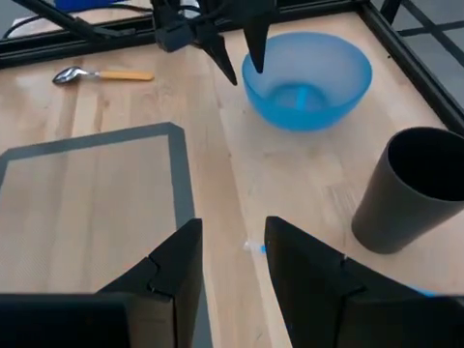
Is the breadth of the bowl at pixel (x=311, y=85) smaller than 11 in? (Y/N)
Y

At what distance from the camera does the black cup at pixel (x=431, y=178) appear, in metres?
0.294

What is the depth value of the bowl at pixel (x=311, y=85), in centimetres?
49.7

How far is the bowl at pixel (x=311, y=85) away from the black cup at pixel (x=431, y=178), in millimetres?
254

